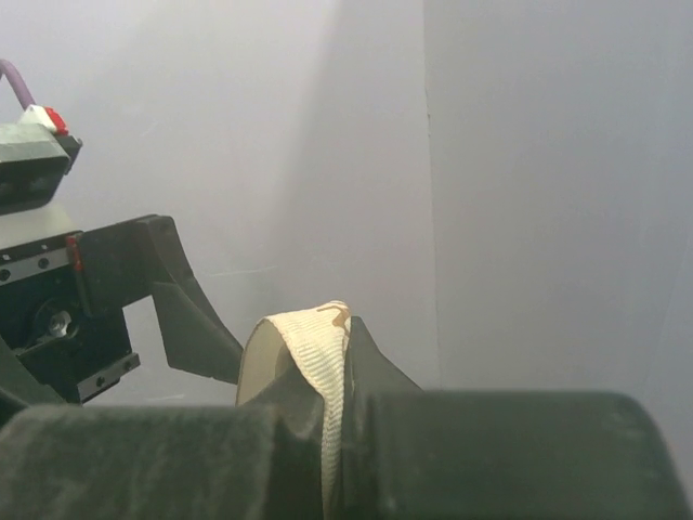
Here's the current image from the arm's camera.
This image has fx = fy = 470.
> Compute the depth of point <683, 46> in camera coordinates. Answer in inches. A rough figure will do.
14
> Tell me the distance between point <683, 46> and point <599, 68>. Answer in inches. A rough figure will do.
3
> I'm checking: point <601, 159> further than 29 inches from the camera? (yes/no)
No
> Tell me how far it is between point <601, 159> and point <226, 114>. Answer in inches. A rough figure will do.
18
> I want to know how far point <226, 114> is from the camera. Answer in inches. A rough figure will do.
25
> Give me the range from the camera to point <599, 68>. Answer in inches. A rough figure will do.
17
